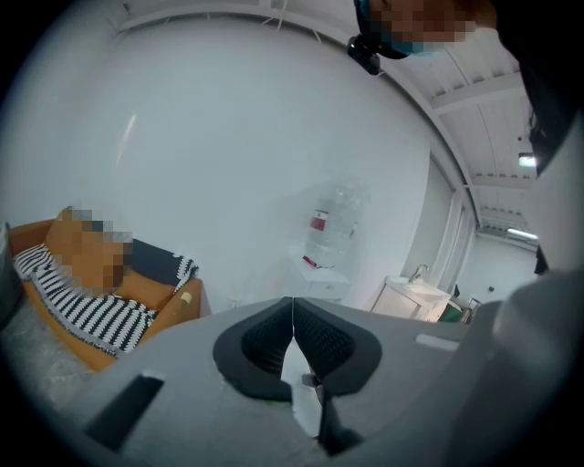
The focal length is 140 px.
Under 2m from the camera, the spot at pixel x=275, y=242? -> yes
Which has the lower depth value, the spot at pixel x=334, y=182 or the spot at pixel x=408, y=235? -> spot at pixel x=334, y=182
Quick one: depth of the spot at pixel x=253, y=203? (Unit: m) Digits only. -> 0.786
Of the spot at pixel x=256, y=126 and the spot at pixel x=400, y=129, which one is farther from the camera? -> spot at pixel x=400, y=129
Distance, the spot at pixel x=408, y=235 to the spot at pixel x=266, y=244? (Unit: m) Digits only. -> 1.410
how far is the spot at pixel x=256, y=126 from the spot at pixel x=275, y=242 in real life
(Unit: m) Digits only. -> 0.728
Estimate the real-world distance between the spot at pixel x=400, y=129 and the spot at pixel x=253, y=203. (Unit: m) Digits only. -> 1.519
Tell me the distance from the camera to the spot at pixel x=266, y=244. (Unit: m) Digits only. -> 0.850
